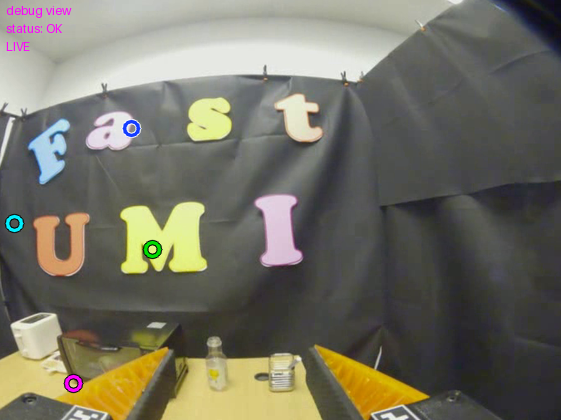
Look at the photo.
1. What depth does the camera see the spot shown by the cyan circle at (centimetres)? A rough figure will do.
70
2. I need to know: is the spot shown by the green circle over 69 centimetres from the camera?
Yes
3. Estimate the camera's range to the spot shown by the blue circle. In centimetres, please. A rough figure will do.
111
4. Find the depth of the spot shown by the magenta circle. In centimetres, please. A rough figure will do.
47
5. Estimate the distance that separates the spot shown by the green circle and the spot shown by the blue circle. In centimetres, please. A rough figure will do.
70
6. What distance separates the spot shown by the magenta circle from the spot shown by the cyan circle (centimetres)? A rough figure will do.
80
